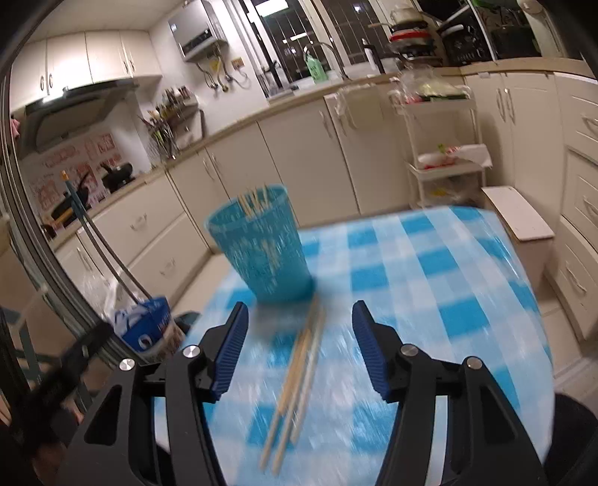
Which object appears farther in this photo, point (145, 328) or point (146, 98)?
point (146, 98)

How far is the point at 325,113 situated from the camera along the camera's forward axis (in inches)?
38.60

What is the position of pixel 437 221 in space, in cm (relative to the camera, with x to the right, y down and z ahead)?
(26.4, -5.7, 38.5)

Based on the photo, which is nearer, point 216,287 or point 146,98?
point 216,287

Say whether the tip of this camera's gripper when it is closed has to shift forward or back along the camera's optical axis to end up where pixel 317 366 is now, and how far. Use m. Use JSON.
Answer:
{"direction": "forward", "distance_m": 0.121}

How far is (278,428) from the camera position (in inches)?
7.46

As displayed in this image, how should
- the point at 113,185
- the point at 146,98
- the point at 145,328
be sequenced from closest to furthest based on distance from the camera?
the point at 145,328 < the point at 113,185 < the point at 146,98

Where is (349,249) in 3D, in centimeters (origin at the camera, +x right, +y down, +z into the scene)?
(9.0, -0.2, 42.1)

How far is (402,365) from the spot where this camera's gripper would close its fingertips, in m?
0.070

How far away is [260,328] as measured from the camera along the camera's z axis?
0.334 metres

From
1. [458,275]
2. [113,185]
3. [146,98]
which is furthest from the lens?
[146,98]

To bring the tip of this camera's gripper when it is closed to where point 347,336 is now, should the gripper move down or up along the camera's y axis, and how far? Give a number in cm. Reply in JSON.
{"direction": "down", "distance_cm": 7.2}

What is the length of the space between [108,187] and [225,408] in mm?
1651

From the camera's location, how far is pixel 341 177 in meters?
1.163

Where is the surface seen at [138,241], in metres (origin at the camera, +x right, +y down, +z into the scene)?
(-0.934, -0.053, 1.083)

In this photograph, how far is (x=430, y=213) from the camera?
412 mm

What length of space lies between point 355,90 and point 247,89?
1.059 m

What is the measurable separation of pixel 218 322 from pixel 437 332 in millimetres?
340

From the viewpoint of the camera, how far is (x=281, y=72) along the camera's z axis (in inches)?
54.43

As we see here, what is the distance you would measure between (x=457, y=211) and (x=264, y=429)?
1.596ft

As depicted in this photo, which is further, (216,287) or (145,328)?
(216,287)

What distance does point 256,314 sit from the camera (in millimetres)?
361

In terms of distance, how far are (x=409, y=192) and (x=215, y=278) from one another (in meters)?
1.263

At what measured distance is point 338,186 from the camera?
3.943 feet

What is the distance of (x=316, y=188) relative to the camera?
4.066 feet

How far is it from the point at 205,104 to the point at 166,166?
672mm

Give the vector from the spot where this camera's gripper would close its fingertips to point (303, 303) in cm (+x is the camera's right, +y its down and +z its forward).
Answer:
(0.3, 4.6, 22.0)
